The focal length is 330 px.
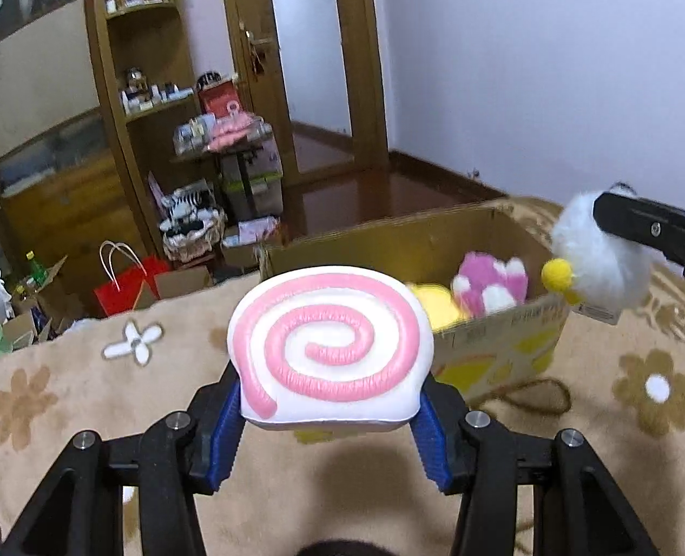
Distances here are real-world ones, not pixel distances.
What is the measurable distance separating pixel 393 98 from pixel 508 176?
3.331 feet

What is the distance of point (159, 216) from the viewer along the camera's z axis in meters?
1.230

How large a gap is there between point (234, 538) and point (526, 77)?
5.277 ft

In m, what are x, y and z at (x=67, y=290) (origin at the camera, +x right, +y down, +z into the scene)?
(-1.031, 0.053, 0.941)

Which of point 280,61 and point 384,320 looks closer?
point 384,320

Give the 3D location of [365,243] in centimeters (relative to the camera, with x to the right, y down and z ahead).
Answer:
(2.2, -3.3, 32.2)

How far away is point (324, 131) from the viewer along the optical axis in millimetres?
2010

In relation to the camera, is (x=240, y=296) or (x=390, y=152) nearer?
(x=240, y=296)

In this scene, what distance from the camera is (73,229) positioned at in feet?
3.493

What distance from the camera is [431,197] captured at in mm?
1775

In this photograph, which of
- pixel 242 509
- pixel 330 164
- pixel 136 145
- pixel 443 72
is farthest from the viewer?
pixel 330 164

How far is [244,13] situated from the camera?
53.05 inches

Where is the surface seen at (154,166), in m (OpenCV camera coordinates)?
(-0.833, -0.496, 1.258)

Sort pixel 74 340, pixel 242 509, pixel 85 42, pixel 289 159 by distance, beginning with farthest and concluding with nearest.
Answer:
pixel 289 159 > pixel 85 42 > pixel 74 340 > pixel 242 509

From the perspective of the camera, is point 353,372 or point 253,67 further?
point 253,67

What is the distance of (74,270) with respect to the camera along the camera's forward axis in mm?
1127

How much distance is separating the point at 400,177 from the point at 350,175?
337 millimetres

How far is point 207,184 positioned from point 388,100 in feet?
4.436

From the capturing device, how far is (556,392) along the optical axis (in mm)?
252

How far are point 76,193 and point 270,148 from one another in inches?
36.00

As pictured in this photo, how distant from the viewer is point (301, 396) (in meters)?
0.091

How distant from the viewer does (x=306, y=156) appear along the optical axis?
6.673 ft

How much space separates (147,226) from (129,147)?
0.332 metres
